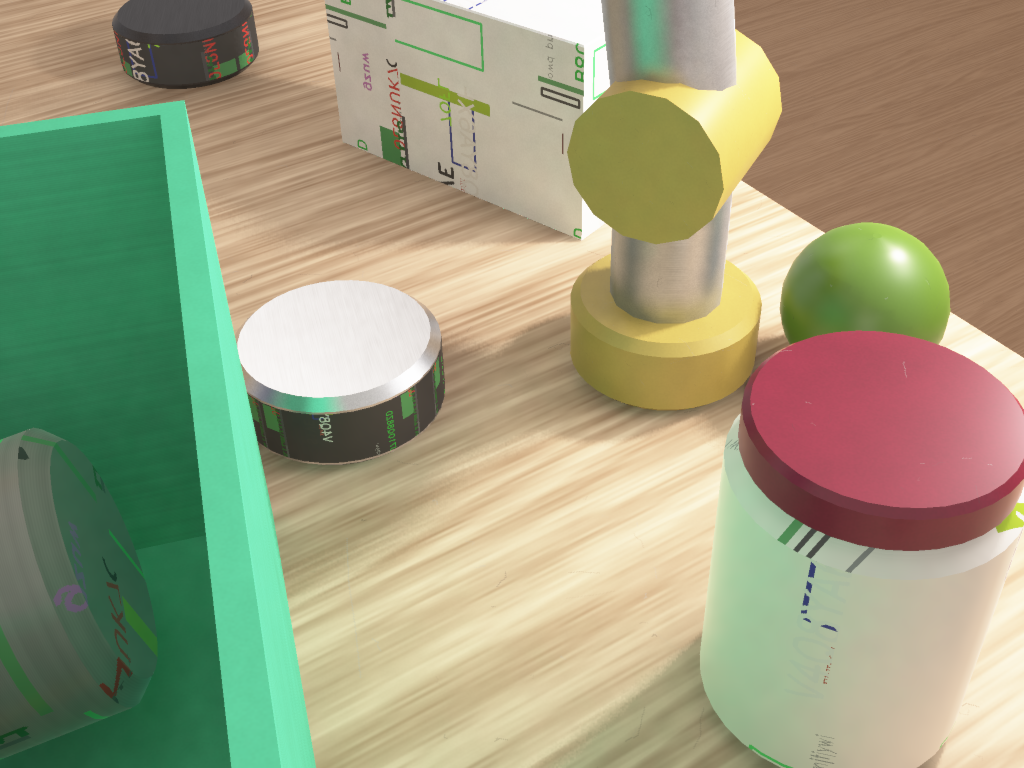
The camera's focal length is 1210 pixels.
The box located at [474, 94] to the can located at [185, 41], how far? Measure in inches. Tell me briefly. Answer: Looks like 9 in.
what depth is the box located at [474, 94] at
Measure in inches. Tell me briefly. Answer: Approximately 23 in.
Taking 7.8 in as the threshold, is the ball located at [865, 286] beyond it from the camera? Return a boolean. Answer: True
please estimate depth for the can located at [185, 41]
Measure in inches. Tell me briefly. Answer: Somewhere near 28 in.
